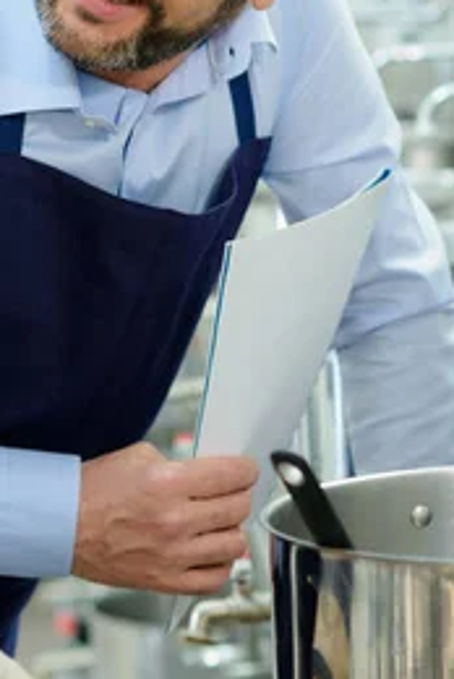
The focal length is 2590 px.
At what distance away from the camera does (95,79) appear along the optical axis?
217 cm

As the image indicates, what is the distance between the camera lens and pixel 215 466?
2.09m

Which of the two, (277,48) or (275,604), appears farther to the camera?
(277,48)

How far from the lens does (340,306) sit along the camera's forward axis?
2125mm

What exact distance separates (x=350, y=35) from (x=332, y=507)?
2.57 ft

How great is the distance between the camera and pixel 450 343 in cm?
241

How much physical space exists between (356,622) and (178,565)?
61 centimetres

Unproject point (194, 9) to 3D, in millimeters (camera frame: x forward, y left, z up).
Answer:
(2099, 26, 268)

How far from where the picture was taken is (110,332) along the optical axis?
7.07ft

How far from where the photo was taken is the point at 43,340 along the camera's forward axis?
212 centimetres

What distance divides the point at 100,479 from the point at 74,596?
2.08 meters

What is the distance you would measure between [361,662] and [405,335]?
907mm

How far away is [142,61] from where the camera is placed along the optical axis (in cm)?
212

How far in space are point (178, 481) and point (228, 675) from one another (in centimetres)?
94

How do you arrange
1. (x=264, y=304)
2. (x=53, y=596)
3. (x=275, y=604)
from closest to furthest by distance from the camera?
(x=275, y=604)
(x=264, y=304)
(x=53, y=596)

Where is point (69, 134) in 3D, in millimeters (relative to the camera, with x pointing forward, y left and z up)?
(2157, 132, 171)

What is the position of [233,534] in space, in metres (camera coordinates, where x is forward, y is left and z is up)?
(2.13, -0.01, -0.16)

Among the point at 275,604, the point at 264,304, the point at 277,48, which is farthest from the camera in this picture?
the point at 277,48

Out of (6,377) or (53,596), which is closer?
(6,377)

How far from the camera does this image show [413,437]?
94.0 inches

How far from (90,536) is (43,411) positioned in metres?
0.11

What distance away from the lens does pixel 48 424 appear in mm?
2163

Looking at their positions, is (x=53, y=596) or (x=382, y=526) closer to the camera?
(x=382, y=526)
